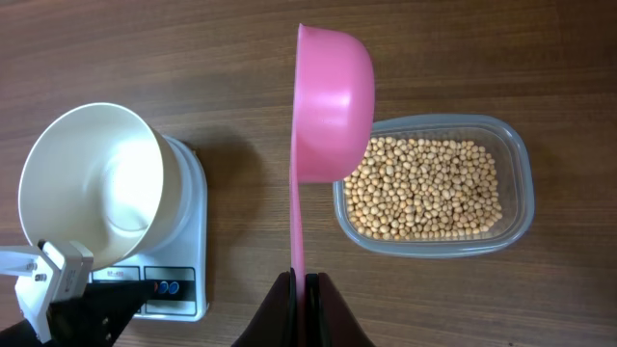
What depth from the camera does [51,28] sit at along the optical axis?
493 mm

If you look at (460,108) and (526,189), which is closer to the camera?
(526,189)

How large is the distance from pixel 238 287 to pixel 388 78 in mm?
297

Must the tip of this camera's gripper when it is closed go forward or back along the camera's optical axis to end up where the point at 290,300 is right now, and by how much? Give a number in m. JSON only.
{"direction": "back", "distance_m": 0.021}

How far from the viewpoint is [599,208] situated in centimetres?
29.7

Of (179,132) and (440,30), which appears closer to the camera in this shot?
(440,30)

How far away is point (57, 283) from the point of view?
248 mm

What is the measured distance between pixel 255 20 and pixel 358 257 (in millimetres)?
328

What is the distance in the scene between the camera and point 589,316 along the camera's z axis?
0.28m

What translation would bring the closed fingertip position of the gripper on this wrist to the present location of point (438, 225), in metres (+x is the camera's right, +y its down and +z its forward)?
(0.121, 0.012, 0.187)

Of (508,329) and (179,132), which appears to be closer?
(508,329)

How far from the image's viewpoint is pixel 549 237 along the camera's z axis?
0.30m

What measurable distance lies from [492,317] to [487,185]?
0.426ft

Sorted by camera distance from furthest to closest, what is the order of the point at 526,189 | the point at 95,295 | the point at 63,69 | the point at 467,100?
the point at 63,69 > the point at 467,100 > the point at 95,295 > the point at 526,189

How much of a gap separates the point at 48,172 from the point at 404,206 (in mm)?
371

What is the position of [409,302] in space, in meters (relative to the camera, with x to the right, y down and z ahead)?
(0.107, 0.132, 0.318)

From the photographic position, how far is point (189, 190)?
0.35 m

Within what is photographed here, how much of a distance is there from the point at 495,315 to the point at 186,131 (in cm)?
40.5

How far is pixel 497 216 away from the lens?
0.27 m

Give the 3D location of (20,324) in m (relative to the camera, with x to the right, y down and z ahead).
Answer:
(-0.245, 0.130, 0.267)

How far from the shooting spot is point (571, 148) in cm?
31.0

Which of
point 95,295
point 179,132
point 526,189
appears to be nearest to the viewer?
point 526,189

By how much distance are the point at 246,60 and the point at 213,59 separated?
0.05 metres

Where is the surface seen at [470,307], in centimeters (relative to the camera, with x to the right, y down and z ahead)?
(16.4, 13.3, 30.6)

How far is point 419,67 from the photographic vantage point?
0.36m

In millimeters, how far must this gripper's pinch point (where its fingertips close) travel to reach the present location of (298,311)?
18

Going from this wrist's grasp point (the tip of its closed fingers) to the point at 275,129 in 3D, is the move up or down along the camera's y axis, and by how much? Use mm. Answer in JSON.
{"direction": "up", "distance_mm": 88}
